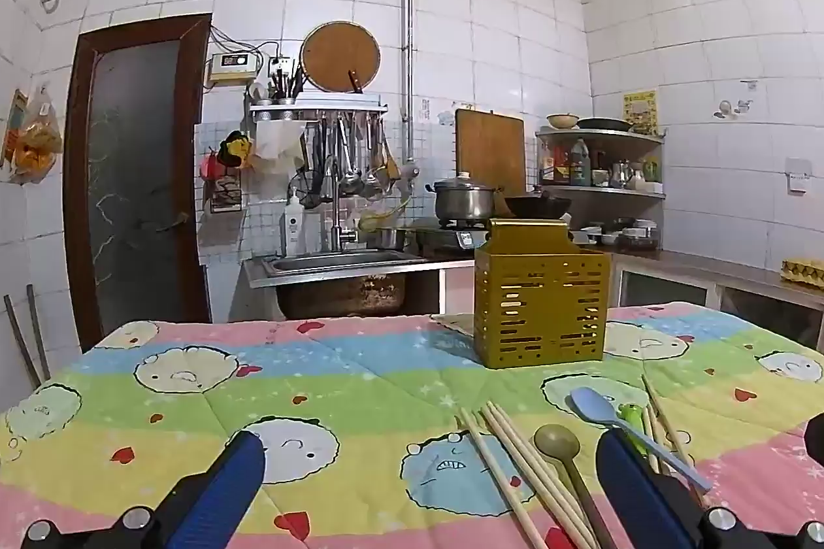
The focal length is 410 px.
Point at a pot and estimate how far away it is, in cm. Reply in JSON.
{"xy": [462, 199], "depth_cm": 151.9}
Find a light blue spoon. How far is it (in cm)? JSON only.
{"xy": [593, 408], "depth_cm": 33.2}
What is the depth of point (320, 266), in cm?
134.9
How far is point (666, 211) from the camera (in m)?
1.929
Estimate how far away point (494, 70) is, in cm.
185.4
